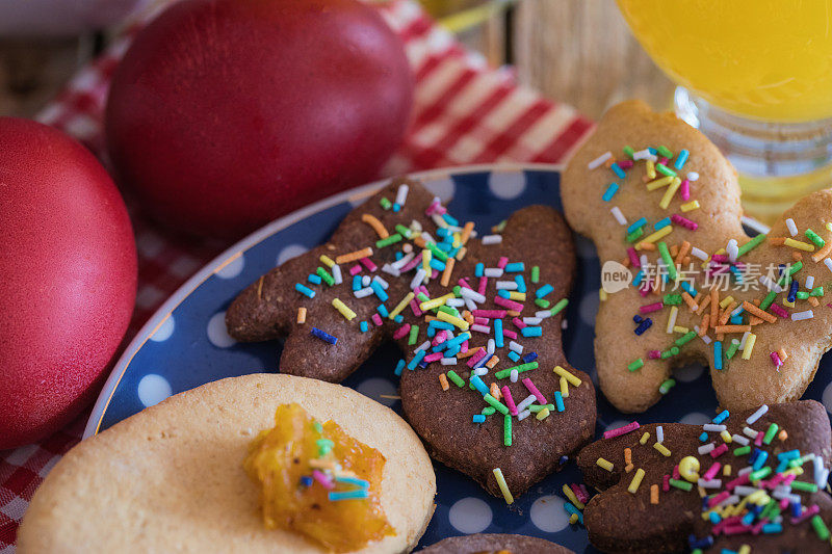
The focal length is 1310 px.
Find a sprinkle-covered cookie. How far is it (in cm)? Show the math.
Pixel: (442, 330)
Opposite edges: (302, 255), (592, 411)
Size in the image = √((592 - 302)² + (411 - 255)²) = 329 px
True size ≈ 5.8 cm
Depth = focal length · true size / size in the image = 1310 · 5.8 / 329 = 23.1 cm
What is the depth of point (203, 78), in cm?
24.3
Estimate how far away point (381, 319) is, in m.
0.230
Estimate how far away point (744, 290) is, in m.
0.221
